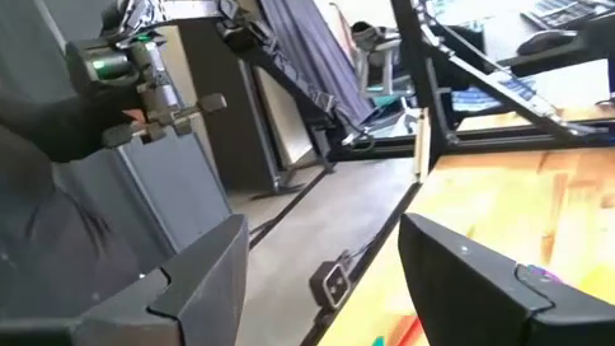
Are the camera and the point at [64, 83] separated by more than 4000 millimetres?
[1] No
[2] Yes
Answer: [1] No
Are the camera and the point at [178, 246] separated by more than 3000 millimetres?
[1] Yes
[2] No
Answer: [2] No
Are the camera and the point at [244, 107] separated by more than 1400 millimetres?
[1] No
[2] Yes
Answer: [2] Yes
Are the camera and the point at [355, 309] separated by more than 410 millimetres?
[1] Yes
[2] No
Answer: [1] Yes
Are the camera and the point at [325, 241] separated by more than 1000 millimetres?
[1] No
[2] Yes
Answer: [2] Yes
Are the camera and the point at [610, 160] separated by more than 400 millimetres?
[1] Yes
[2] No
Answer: [1] Yes
